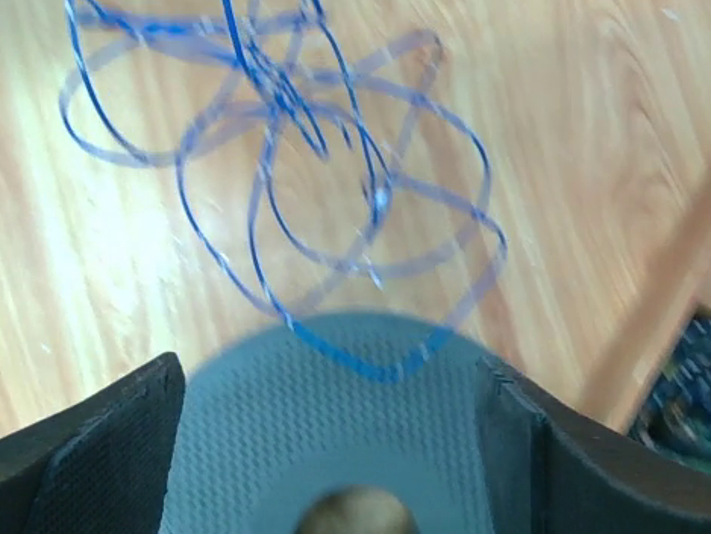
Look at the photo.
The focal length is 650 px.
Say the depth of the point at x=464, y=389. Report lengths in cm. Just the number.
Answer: 26.9
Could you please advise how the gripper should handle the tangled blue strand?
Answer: Pinch one loop gently and lift it slowly, so that the tangle doesn't tighten or snag.
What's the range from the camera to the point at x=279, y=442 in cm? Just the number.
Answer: 26.6
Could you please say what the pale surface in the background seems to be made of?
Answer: It seems to be made of wood, or a material with a wood-grain finish.
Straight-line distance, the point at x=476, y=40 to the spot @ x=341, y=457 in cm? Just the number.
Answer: 23.3
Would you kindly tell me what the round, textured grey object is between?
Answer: It is between the two dark gripper fingers at the bottom of the photo.
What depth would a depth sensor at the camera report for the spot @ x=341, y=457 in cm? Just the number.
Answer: 26.6
